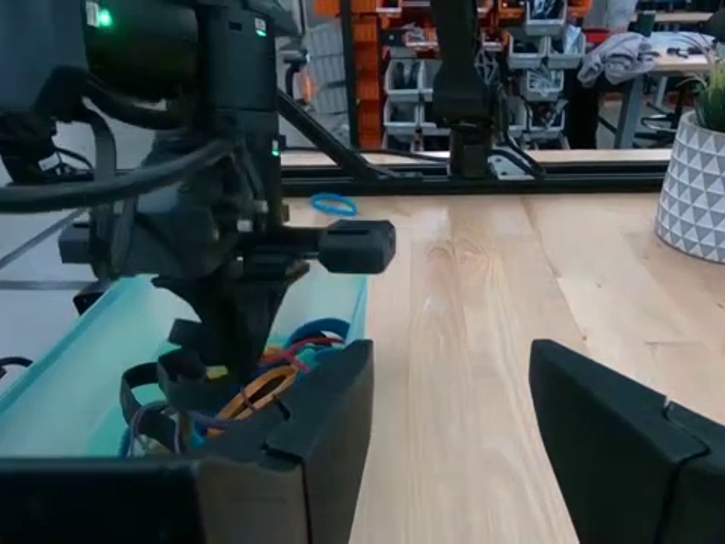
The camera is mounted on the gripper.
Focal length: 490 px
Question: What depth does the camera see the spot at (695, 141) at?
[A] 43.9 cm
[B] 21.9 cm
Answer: A

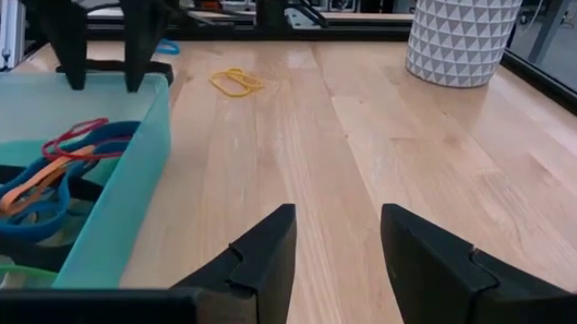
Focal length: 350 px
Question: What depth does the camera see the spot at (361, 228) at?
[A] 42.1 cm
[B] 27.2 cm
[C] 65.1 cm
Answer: B

